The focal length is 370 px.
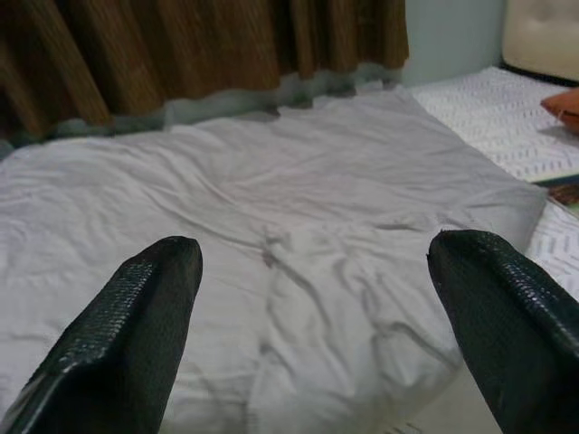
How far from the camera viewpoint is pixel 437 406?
1.513ft

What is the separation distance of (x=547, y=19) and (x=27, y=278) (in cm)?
137.7

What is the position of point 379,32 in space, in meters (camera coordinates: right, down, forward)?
(0.263, -0.555, 1.085)

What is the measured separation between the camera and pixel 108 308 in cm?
6.4

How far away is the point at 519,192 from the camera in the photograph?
58.7cm

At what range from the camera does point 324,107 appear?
44.32 inches

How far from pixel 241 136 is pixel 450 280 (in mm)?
999

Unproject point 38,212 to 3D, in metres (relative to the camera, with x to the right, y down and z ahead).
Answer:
(-0.576, -0.012, 0.826)

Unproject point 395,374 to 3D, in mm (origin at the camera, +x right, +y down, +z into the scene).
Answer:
(113, 171, 394)

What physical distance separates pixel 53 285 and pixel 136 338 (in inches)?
26.13

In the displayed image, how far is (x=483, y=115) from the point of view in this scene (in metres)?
0.94

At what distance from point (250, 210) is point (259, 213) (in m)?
0.03

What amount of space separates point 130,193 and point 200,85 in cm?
44.7

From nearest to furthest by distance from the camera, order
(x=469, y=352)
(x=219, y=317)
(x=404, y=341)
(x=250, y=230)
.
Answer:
(x=469, y=352), (x=404, y=341), (x=219, y=317), (x=250, y=230)

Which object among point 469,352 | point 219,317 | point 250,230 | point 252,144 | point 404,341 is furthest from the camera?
point 252,144

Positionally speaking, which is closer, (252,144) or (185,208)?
(185,208)

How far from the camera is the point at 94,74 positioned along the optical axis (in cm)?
105.4

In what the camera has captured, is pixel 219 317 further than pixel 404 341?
Yes

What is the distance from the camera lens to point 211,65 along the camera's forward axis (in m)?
1.09

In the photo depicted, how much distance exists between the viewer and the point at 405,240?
0.53m

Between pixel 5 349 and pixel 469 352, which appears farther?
pixel 5 349

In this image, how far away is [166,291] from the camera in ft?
0.25

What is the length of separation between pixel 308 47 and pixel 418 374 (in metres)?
0.92
